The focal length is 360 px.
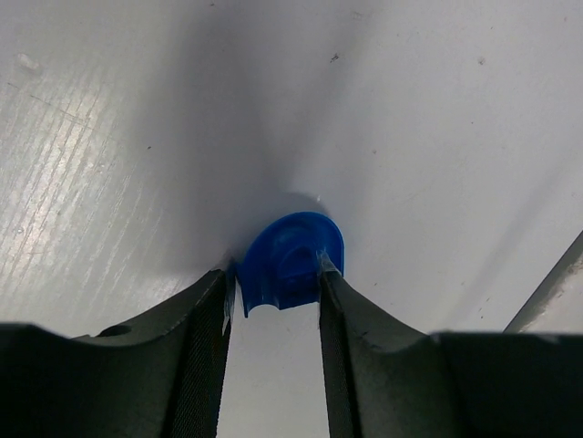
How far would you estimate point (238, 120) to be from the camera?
0.130m

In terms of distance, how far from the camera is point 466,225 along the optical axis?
0.184m

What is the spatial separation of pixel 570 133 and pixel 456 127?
0.073 m

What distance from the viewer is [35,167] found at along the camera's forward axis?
11.6 centimetres

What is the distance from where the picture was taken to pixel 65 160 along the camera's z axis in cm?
11.8

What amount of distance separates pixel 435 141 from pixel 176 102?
0.111 meters

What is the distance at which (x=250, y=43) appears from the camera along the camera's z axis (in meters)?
0.121

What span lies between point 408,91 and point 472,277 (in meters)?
0.115

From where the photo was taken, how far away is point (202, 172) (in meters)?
0.133

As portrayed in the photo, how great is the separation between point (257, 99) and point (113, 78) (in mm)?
48

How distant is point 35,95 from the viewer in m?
0.109

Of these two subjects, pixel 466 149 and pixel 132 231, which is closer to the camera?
pixel 132 231

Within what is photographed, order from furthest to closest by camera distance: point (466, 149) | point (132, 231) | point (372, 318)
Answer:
point (466, 149), point (132, 231), point (372, 318)

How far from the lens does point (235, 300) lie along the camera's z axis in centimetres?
15.9

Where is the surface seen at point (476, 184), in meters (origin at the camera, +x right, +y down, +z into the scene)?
(0.093, -0.018, 0.176)

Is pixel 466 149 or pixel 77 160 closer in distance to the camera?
pixel 77 160

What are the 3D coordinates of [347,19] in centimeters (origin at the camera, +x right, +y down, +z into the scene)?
(2.1, -7.3, 12.8)

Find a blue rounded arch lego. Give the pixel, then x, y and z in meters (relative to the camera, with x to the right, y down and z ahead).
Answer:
(290, 260), at (0.000, 0.016, 0.150)
